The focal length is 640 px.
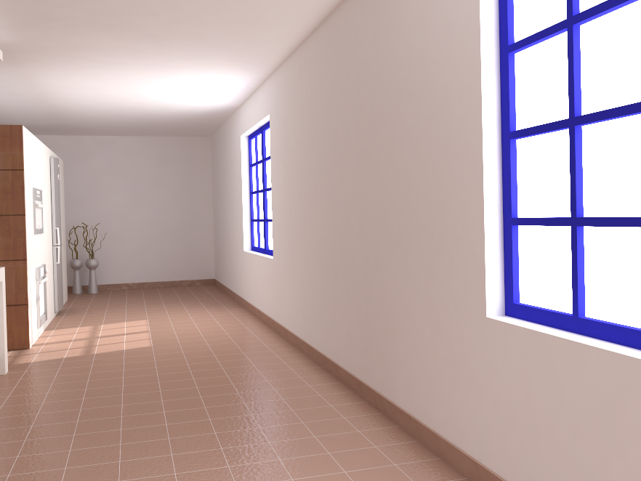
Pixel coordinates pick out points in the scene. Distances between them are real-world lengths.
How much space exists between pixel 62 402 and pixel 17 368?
4.04 ft

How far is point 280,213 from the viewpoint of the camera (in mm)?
6034

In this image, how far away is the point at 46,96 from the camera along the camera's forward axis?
22.9 feet

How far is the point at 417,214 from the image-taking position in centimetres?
315

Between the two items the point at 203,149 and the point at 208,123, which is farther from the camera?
the point at 203,149

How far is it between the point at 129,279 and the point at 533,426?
910cm

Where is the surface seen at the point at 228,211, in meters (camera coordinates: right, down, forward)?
(-1.31, -0.41, 9.18)

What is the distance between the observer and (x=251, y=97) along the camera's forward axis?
23.6ft

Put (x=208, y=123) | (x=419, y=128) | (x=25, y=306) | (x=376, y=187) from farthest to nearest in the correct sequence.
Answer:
(x=208, y=123) > (x=25, y=306) > (x=376, y=187) > (x=419, y=128)

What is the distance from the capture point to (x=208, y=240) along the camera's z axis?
10885 millimetres

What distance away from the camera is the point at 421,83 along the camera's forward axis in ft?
10.0

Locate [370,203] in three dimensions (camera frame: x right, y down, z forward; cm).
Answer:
(29, -22, 377)

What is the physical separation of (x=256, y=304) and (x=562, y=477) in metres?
5.42

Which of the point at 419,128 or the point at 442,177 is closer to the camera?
the point at 442,177

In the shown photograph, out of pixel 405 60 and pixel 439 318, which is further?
pixel 405 60

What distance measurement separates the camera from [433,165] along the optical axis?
2969 mm

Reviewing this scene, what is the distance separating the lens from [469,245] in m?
2.69

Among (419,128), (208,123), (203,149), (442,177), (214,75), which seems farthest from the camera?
(203,149)

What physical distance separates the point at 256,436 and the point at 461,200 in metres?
1.63

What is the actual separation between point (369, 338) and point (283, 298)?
2270mm

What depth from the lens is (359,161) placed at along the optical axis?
3918mm

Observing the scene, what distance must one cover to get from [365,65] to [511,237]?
1663 mm

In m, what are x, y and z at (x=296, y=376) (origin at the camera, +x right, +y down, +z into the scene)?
(-0.17, 0.96, 4.58)
